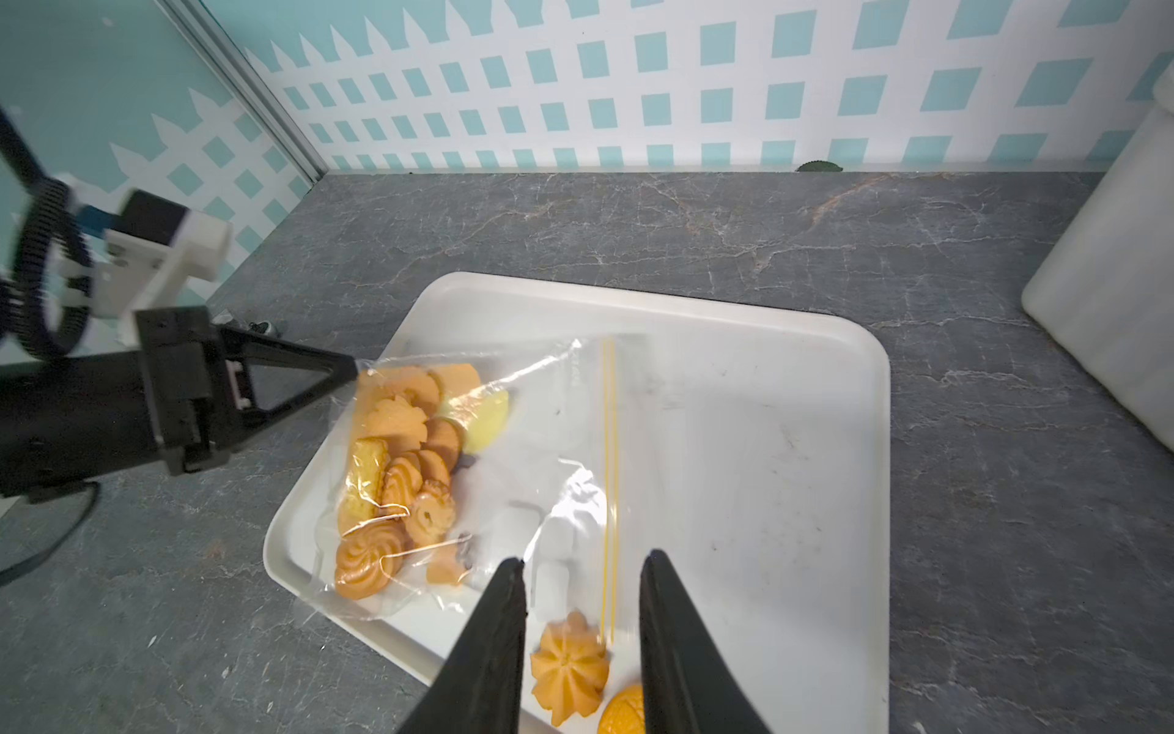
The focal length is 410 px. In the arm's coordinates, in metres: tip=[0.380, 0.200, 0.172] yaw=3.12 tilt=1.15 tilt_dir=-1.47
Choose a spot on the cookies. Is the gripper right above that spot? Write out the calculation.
Cookies: pixel (399, 457)
Going straight down, the gripper lands at: (655, 656)
Gap right in the image ≈ -0.156 m
Gap up in the image ≈ 0.102 m
Image right, in the arm's axes = (cos(yaw), sin(yaw)) = (cos(3.12), sin(3.12)) = (-1.000, 0.022)
Image up, in the arm's axes = (-sin(yaw), cos(yaw)) = (-0.022, -1.000)
Move = gap right × image right + gap up × image up = -0.156 × (-1.000, 0.022) + 0.102 × (-0.022, -1.000) = (0.154, -0.105) m
New position = tip + move = (0.380, 0.200) + (0.154, -0.105) = (0.534, 0.095) m
Length of the move = √(0.154² + (-0.105)²) = 0.186 m
Lined up (within 0.02 m)? 0.186 ≥ 0.02, so no
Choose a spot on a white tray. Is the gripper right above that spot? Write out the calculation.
White tray: pixel (763, 444)
Going straight down, the gripper lands at: (655, 656)
Gap right in the image ≈ 0.079 m
Gap up in the image ≈ 0.102 m
Image right, in the arm's axes = (cos(yaw), sin(yaw)) = (cos(3.12), sin(3.12)) = (-1.000, 0.022)
Image up, in the arm's axes = (-sin(yaw), cos(yaw)) = (-0.022, -1.000)
Move = gap right × image right + gap up × image up = 0.079 × (-1.000, 0.022) + 0.102 × (-0.022, -1.000) = (-0.081, -0.100) m
New position = tip + move = (0.380, 0.200) + (-0.081, -0.100) = (0.299, 0.100) m
Length of the move = √((-0.081)² + (-0.100)²) = 0.129 m
Lined up (within 0.02 m)? 0.129 ≥ 0.02, so no
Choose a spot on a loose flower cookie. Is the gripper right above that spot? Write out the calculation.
Loose flower cookie: pixel (568, 668)
Going straight down, the gripper lands at: (655, 656)
Gap right in the image ≈ -0.044 m
Gap up in the image ≈ -0.006 m
Image right, in the arm's axes = (cos(yaw), sin(yaw)) = (cos(3.12), sin(3.12)) = (-1.000, 0.022)
Image up, in the arm's axes = (-sin(yaw), cos(yaw)) = (-0.022, -1.000)
Move = gap right × image right + gap up × image up = -0.044 × (-1.000, 0.022) + (-0.006) × (-0.022, -1.000) = (0.044, 0.005) m
New position = tip + move = (0.380, 0.200) + (0.044, 0.005) = (0.424, 0.205) m
Length of the move = √(0.044² + 0.005²) = 0.044 m
Lined up (within 0.02 m)? 0.044 ≥ 0.02, so no
